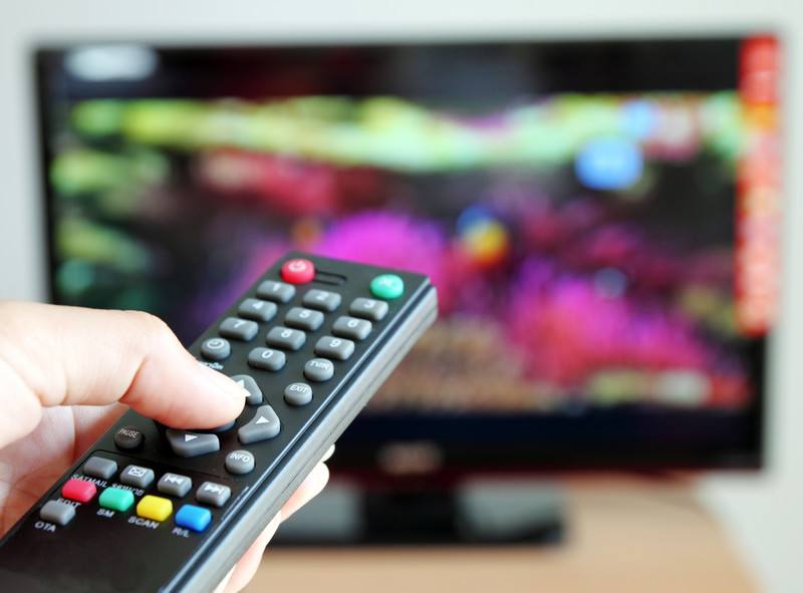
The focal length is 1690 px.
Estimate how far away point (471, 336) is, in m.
1.69
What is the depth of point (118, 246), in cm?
169.2
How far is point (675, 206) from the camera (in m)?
1.66
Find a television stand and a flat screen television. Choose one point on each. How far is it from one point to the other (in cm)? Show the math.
Television stand: at (432, 515), depth: about 174.0 cm
Flat screen television: at (467, 199), depth: about 165.8 cm
Difference across the image: about 32.2 cm
Depth difference = 174.0 - 165.8 = 8.2 cm
Distance = sqrt(difference across the image^2 + depth difference^2) = sqrt(32.2^2 + 8.2^2) = 33.2 cm
